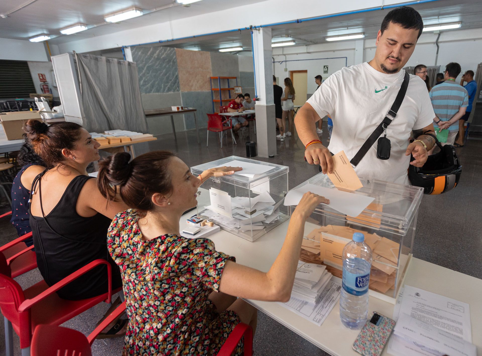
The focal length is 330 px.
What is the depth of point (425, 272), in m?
1.11
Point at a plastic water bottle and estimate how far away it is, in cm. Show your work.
Location: (355, 282)
Edge pixels: (352, 328), (359, 232)
Size in the image = sqrt((359 - 352)**2 + (328 - 232)**2) = 96 px
Physical size ~ 27.6 cm
Distance = focal length * physical size / size in the image = 330 * 27.6 / 96 = 94.9 cm
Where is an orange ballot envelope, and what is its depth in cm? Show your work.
Location: (344, 173)
Edge pixels: (335, 154), (352, 190)
Size in the image = sqrt((352 - 335)**2 + (190 - 154)**2) = 40 px
Physical size ~ 12.8 cm
Distance = focal length * physical size / size in the image = 330 * 12.8 / 40 = 105.6 cm
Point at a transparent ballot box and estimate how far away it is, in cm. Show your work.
Location: (371, 222)
Edge pixels: (289, 207), (412, 245)
Size in the image = sqrt((412 - 289)**2 + (245 - 207)**2) = 129 px
Physical size ~ 42.7 cm
Distance = focal length * physical size / size in the image = 330 * 42.7 / 129 = 109.2 cm
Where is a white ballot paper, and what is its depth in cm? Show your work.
Location: (334, 198)
Edge pixels: (288, 192), (369, 204)
Size in the image = sqrt((369 - 288)**2 + (204 - 192)**2) = 82 px
Physical size ~ 28.0 cm
Distance = focal length * physical size / size in the image = 330 * 28.0 / 82 = 112.7 cm
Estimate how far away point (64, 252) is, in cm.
138.3
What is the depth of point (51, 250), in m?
1.38
